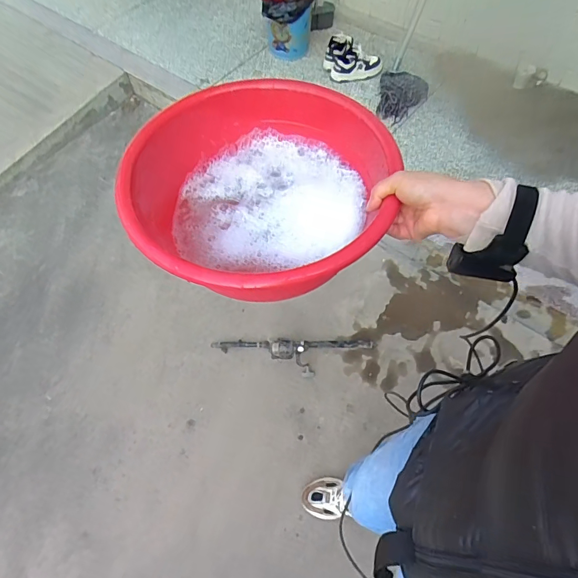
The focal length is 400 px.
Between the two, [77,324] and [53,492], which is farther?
[77,324]

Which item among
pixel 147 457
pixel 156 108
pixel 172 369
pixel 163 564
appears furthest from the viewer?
pixel 156 108

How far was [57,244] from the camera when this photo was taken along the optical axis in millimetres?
1616

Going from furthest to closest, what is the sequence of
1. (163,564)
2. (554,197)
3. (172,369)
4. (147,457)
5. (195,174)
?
(172,369) → (147,457) → (163,564) → (195,174) → (554,197)

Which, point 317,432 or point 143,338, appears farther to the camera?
point 143,338

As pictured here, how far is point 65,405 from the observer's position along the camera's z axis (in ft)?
4.248

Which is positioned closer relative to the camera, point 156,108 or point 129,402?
point 129,402

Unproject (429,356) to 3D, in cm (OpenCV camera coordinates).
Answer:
(46.6, 22.4, 133.5)

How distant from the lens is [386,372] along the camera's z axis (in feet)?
4.295

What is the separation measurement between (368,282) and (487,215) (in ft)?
3.559

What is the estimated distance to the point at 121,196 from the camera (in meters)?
0.471

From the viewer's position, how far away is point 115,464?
1210 millimetres

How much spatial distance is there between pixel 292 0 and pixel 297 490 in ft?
5.982

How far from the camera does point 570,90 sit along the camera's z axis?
166.2 cm

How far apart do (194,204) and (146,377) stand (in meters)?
0.917

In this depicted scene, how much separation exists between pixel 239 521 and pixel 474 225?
107.9 cm

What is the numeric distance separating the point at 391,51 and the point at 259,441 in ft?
5.767

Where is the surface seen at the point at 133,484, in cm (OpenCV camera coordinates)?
(-45.6, 57.1, 118.0)

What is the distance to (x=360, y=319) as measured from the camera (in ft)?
4.600

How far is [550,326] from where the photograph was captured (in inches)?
50.90

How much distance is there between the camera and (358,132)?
56.8 cm

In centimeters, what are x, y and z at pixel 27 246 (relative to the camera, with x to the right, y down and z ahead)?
(-104.5, -17.1, 161.2)

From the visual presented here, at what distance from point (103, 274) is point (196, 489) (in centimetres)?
84.0
